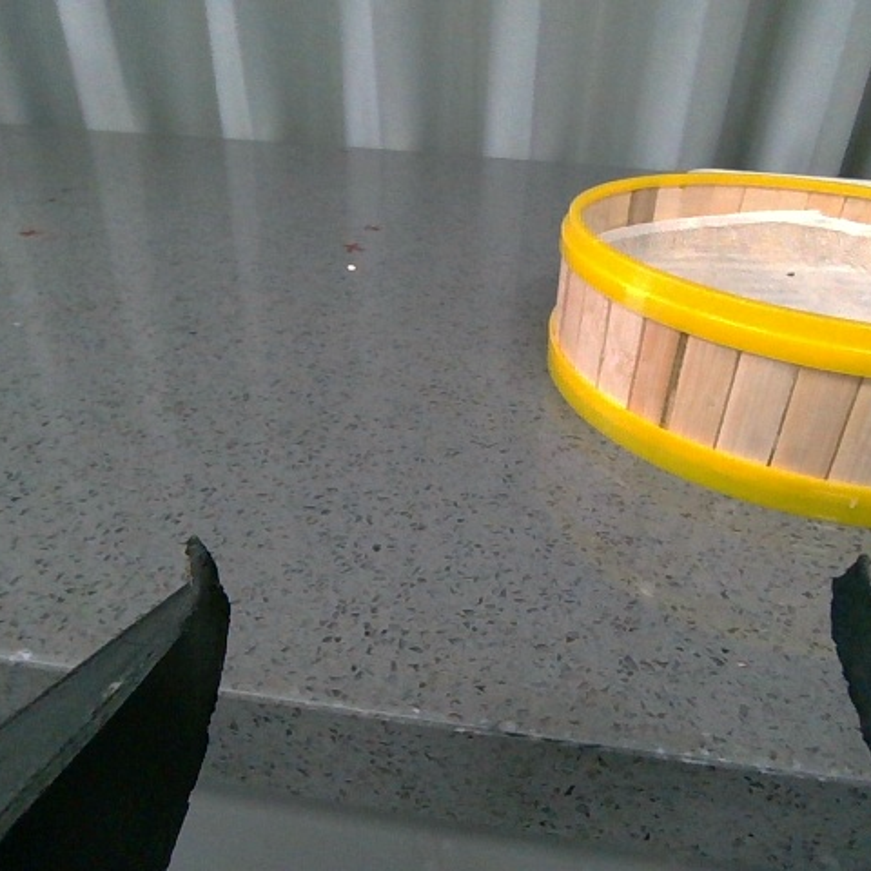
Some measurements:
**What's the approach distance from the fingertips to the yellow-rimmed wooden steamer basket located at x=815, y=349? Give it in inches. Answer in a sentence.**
The yellow-rimmed wooden steamer basket located at x=815, y=349 lies ahead of the gripper tips, along the gripper axis, by 4.7 in.

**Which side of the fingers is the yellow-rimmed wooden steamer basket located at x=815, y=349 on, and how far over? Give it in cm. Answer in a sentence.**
Relative to the jaws, the side-to-side position of the yellow-rimmed wooden steamer basket located at x=815, y=349 is 9.6 cm right.

